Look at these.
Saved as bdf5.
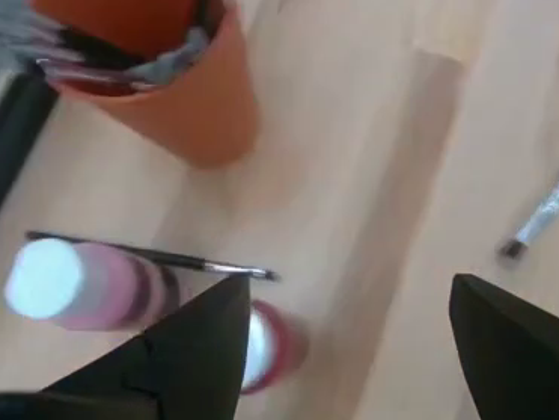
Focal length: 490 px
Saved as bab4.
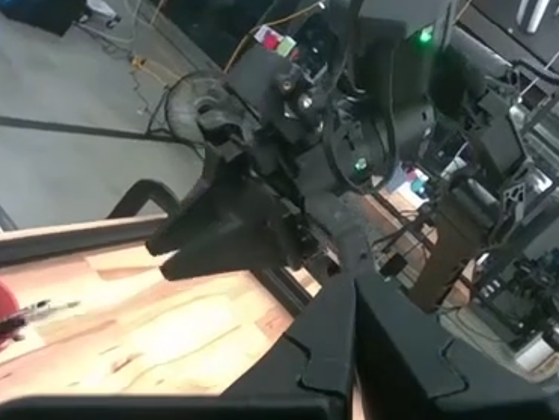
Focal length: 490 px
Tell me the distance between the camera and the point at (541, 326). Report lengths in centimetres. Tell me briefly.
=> About 181.8 centimetres from the camera.
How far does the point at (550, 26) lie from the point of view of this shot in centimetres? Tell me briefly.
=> Roughly 423.8 centimetres.
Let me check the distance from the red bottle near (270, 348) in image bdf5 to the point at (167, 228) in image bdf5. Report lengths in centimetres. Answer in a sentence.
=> It comes to 13.2 centimetres.
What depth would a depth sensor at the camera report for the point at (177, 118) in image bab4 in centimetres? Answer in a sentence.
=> I'd estimate 340.5 centimetres.
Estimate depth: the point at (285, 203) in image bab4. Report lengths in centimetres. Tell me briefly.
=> About 27.6 centimetres.
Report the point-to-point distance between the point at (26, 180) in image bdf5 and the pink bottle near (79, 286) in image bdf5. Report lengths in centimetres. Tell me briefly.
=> Just about 15.8 centimetres.
